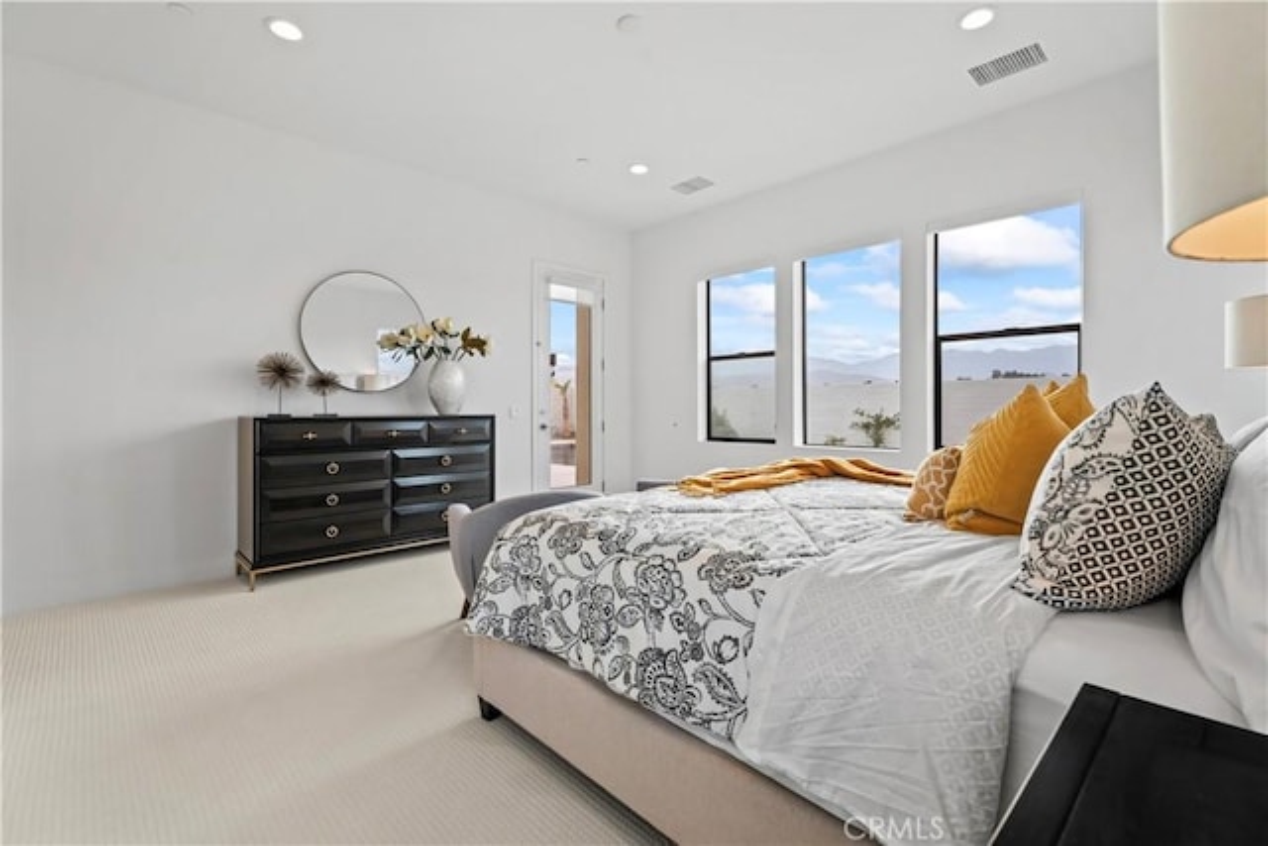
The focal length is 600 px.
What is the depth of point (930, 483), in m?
1.924
